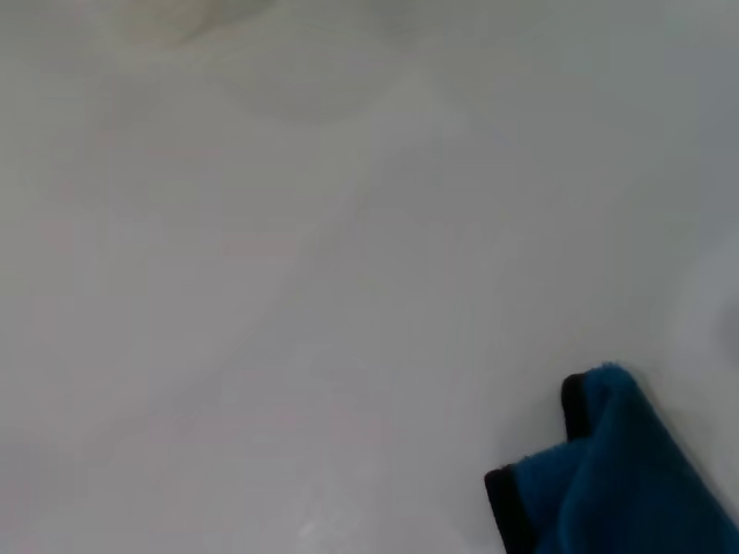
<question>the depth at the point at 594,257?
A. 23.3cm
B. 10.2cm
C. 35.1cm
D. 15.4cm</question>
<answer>A. 23.3cm</answer>
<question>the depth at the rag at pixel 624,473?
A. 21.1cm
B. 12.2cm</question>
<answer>A. 21.1cm</answer>
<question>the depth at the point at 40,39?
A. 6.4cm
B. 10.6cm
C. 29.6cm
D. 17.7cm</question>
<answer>C. 29.6cm</answer>
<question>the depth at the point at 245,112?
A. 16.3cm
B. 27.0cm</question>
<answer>B. 27.0cm</answer>
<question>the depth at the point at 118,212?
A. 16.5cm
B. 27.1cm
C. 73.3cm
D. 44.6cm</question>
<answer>B. 27.1cm</answer>
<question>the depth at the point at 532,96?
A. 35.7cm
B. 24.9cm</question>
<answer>B. 24.9cm</answer>
